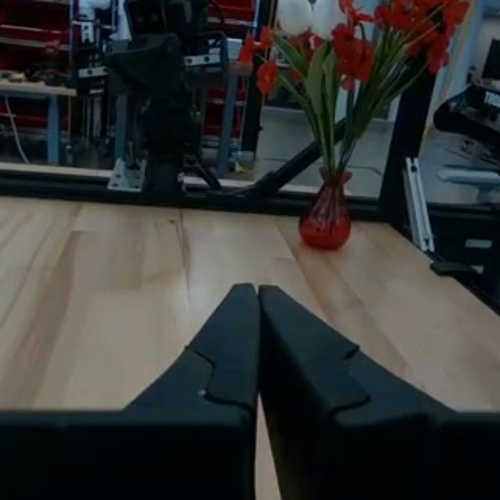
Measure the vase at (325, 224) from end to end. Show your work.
True span ≈ 9.3 cm
Edge pixels: (325, 178), (325, 250)
Span in the image = 250 - 178 = 72 px
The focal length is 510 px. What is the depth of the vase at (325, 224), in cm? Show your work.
Distance = focal length · true span / span in the image = 510 · 9.3 / 72 = 65.9 cm
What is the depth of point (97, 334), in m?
0.425
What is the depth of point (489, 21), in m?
4.776
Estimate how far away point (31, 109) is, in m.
3.466
